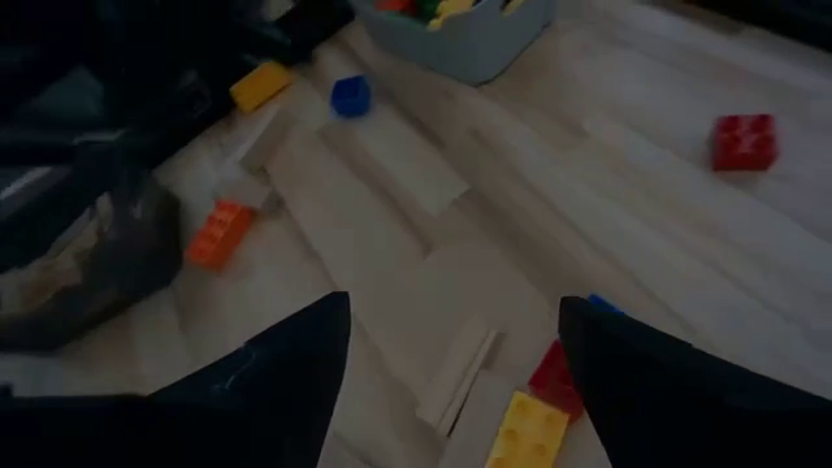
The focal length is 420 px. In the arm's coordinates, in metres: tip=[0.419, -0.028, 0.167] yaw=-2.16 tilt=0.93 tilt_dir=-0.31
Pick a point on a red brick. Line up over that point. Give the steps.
Red brick: at (557, 377)
Spot straight below the gripper: (535, 401)
Offset right in the image ≈ 0.013 m
Offset up in the image ≈ 0.012 m
Image right, in the arm's axes = (cos(yaw), sin(yaw)) = (cos(-2.16), sin(-2.16)) = (-0.556, -0.831)
Image up, in the arm's axes = (-sin(yaw), cos(yaw)) = (0.831, -0.556)
Move = offset right × image right + offset up × image up = 0.013 × (-0.556, -0.831) + 0.012 × (0.831, -0.556) = (0.003, -0.017) m
New position = tip + move = (0.419, -0.028) + (0.003, -0.017) = (0.422, -0.045) m
Length of the move = √(0.003² + (-0.017)²) = 0.017 m
Lined up before moving (within 0.02 m)? 0.017 < 0.02, so yes
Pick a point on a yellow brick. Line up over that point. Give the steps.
Yellow brick: at (528, 430)
Spot straight below the gripper: (535, 401)
Offset right in the image ≈ -0.007 m
Offset up in the image ≈ -0.015 m
Image right, in the arm's axes = (cos(yaw), sin(yaw)) = (cos(-2.16), sin(-2.16)) = (-0.556, -0.831)
Image up, in the arm's axes = (-sin(yaw), cos(yaw)) = (0.831, -0.556)
Move = offset right × image right + offset up × image up = -0.007 × (-0.556, -0.831) + (-0.015) × (0.831, -0.556) = (-0.009, 0.014) m
New position = tip + move = (0.419, -0.028) + (-0.009, 0.014) = (0.410, -0.014) m
Length of the move = √((-0.009)² + 0.014²) = 0.017 m
Lined up before moving (within 0.02 m)? 0.017 < 0.02, so yes
